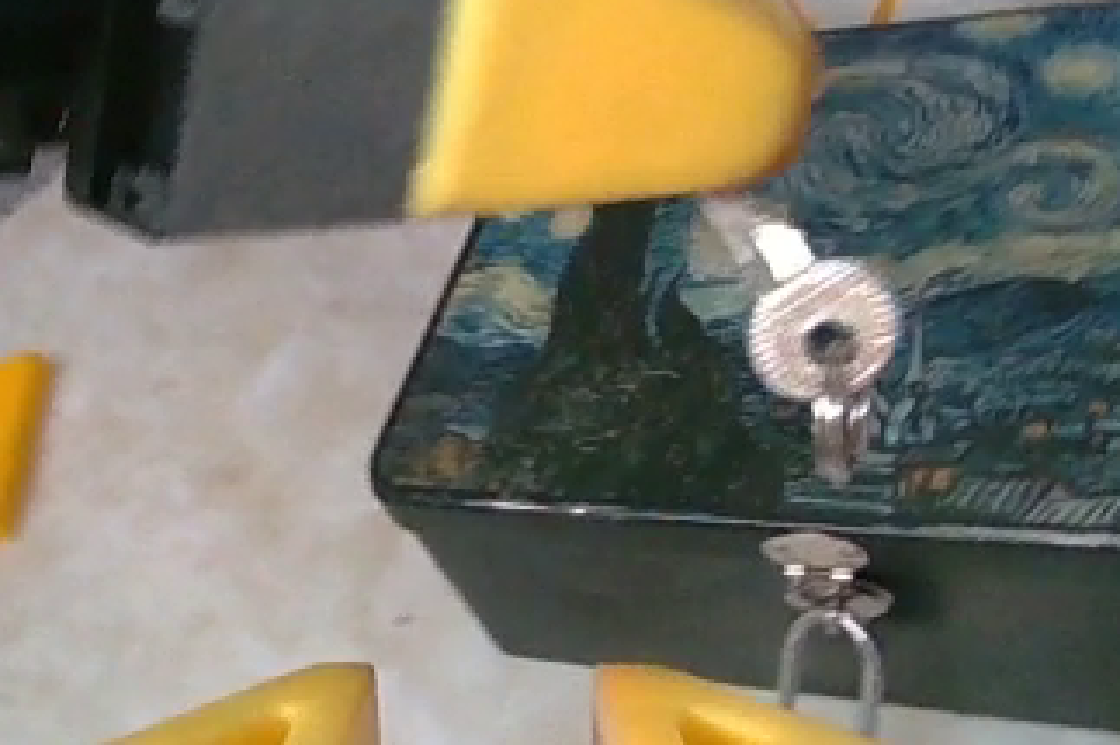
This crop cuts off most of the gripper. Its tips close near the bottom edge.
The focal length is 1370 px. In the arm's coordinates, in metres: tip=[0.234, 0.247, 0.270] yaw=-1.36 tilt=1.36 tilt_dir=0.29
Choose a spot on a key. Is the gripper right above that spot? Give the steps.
Key: at (809, 313)
Going straight down, the gripper lands: below the image
Offset right in the image ≈ 0.028 m
Offset up in the image ≈ 0.053 m
Image right, in the arm's axes = (cos(yaw), sin(yaw)) = (cos(-1.36), sin(-1.36)) = (0.209, -0.978)
Image up, in the arm's axes = (-sin(yaw), cos(yaw)) = (0.978, 0.209)
Move = offset right × image right + offset up × image up = 0.028 × (0.209, -0.978) + 0.053 × (0.978, 0.209) = (0.058, -0.016) m
Target = tip + move = (0.234, 0.247) + (0.058, -0.016) = (0.292, 0.231) m
Distance to move = √(0.058² + (-0.016)²) = 0.060 m
Lined up (within 0.02 m)? 0.060 ≥ 0.02, so no
